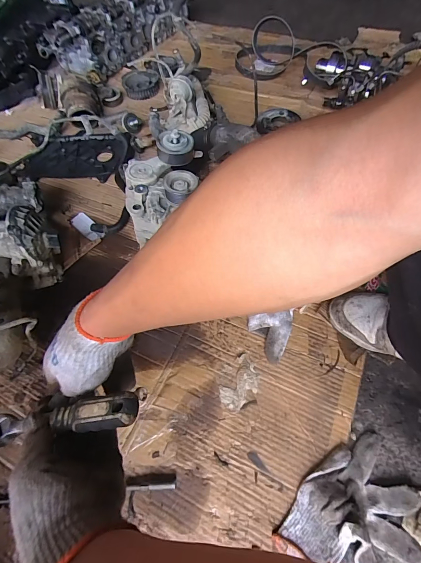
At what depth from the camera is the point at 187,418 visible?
494 mm

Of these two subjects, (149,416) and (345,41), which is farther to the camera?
(345,41)

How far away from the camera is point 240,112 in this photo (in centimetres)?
84.4

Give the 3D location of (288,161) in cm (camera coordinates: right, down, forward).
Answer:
(3.5, -5.4, 13.2)

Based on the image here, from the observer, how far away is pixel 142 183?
0.561m

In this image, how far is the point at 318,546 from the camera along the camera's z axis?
16.03 inches

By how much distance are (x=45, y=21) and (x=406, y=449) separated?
1.387 metres

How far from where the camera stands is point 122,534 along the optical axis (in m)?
0.224

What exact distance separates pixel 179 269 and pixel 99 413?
7.41 inches

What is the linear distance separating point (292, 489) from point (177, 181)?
0.500 m

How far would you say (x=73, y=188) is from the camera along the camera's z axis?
733mm

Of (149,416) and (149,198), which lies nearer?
(149,416)

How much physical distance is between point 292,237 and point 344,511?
1.414 feet

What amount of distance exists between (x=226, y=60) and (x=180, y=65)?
31.9 centimetres

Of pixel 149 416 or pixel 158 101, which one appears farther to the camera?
pixel 158 101

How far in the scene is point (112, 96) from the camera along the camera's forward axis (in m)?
0.846

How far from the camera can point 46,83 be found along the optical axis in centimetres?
79.5

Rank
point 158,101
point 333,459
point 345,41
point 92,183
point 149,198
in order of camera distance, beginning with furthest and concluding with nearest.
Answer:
point 345,41
point 158,101
point 92,183
point 149,198
point 333,459

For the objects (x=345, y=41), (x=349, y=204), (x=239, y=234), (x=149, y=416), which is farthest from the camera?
(x=345, y=41)

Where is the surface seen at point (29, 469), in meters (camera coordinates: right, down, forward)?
(-0.145, 0.150, 0.267)

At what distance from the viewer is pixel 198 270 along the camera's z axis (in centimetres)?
17.3

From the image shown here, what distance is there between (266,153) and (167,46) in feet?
3.865

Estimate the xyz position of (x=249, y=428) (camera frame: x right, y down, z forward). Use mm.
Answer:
(60, 221, 483)
